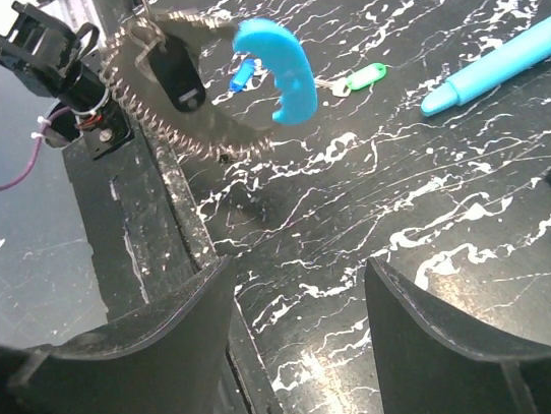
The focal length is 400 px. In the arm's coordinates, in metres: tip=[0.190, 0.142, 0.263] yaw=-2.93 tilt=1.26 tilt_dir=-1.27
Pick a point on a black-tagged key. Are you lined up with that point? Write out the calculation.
Black-tagged key: at (171, 62)
Going straight down, the gripper lands at: (374, 332)
Gap right in the image ≈ -0.072 m
Gap up in the image ≈ 0.116 m
Image right, in the arm's axes = (cos(yaw), sin(yaw)) = (cos(-2.93), sin(-2.93)) = (-0.978, -0.210)
Image up, in the arm's axes = (-sin(yaw), cos(yaw)) = (0.210, -0.978)
Move = gap right × image right + gap up × image up = -0.072 × (-0.978, -0.210) + 0.116 × (0.210, -0.978) = (0.095, -0.098) m
Target = tip + move = (0.190, 0.142) + (0.095, -0.098) = (0.285, 0.044) m
Length of the move = √(0.095² + (-0.098)²) = 0.136 m
Lined up (within 0.02 m)? 0.136 ≥ 0.02, so no
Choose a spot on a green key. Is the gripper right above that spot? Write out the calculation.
Green key: at (371, 72)
Going straight down, the gripper lands at: (374, 332)
Gap right in the image ≈ 0.016 m
Gap up in the image ≈ 0.291 m
Image right, in the arm's axes = (cos(yaw), sin(yaw)) = (cos(-2.93), sin(-2.93)) = (-0.978, -0.210)
Image up, in the arm's axes = (-sin(yaw), cos(yaw)) = (0.210, -0.978)
Move = gap right × image right + gap up × image up = 0.016 × (-0.978, -0.210) + 0.291 × (0.210, -0.978) = (0.045, -0.288) m
Target = tip + move = (0.190, 0.142) + (0.045, -0.288) = (0.235, -0.146) m
Length of the move = √(0.045² + (-0.288)²) = 0.291 m
Lined up (within 0.02 m)? 0.291 ≥ 0.02, so no
